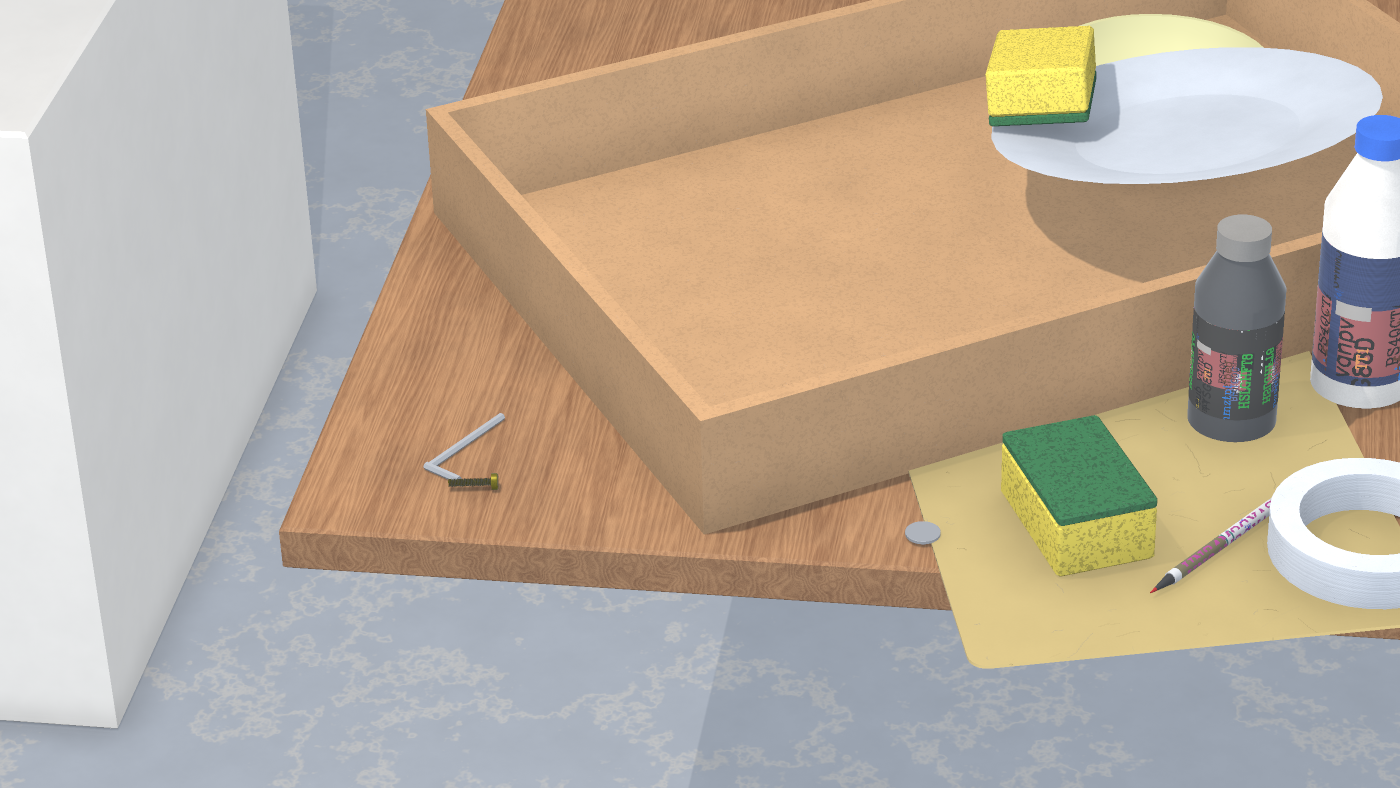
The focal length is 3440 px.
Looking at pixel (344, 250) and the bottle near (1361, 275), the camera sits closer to the bottle near (1361, 275).
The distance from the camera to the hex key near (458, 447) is 2.0 meters.
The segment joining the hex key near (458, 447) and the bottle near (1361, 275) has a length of 0.5 meters.
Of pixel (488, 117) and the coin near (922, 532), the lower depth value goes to the coin near (922, 532).
